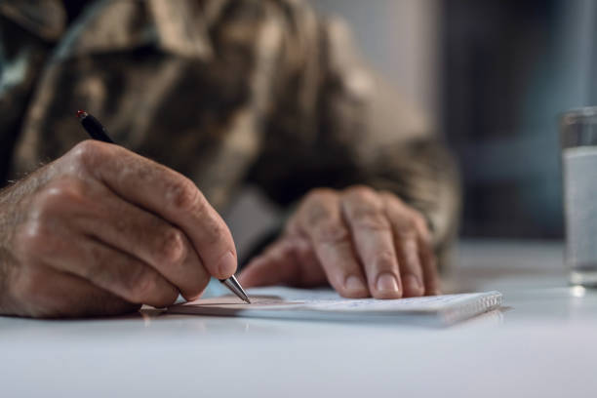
What's the distance from my viewpoint to the pen near <104, 138>? (Unit: centimetres) Roughly is fine.

49

What's the distance from my viewpoint to the spiral notebook? (Unit: centimetres) Roughly is fine.

46

What's the distance from my viewpoint to the spot at <185, 195>? (Unit: centimetres) Roughly is fine.

46

What's the distance from my viewpoint to the spot at <582, 146>? (Unit: centimetres) Roughly is fine.

60

